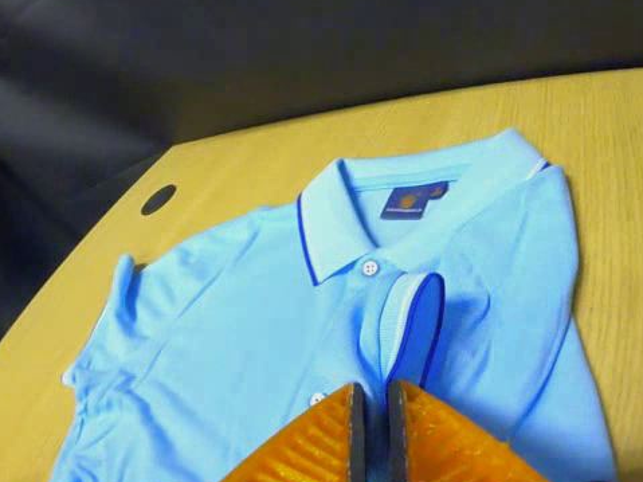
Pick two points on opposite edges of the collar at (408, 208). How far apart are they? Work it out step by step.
Physical size ≈ 13.3 cm
Opposite edges: (298, 228), (499, 192)
Apparent size = √((499 - 298)² + (228 - 192)²) = 204 px
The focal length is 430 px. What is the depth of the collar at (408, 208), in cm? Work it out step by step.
Distance = focal length · physical size / apparent size = 430 · 13.3 / 204 = 28.0 cm
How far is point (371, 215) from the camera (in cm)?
28.8
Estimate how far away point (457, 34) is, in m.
0.320
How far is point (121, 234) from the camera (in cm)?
41.7
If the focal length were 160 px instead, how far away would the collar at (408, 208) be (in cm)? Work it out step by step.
Distance = focal length · physical size / apparent size = 160 · 13.3 / 204 = 10.4 cm
